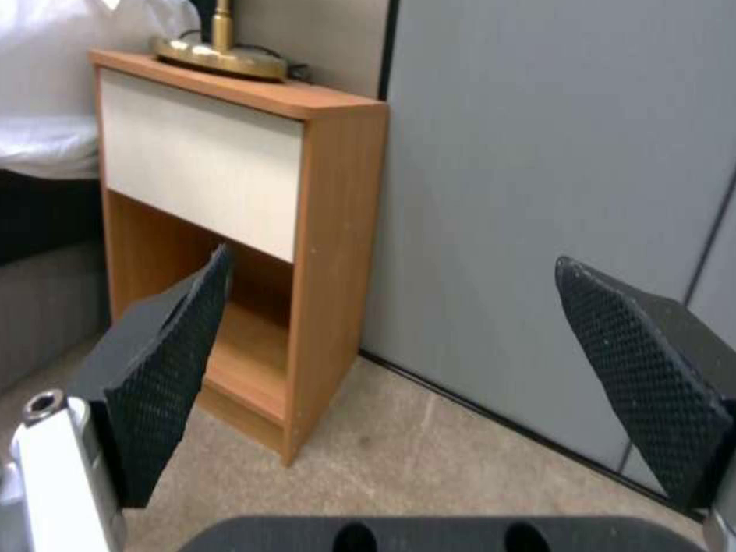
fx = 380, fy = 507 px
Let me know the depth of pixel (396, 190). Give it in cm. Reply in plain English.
In this image, the depth of pixel (396, 190) is roughly 76.5 centimeters.
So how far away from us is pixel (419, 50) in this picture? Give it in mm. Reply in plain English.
Pixel (419, 50) is at a depth of 690 millimeters.
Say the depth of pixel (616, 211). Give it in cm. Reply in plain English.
Pixel (616, 211) appears at a camera distance of 62.1 centimeters.
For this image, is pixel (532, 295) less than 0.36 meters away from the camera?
no
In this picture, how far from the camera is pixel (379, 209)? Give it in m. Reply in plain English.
The estimated depth of pixel (379, 209) from the camera is 0.788 meters.
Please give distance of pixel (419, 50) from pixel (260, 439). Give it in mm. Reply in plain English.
In the real scene, pixel (419, 50) and pixel (260, 439) are separated by 584 millimeters, point to point.
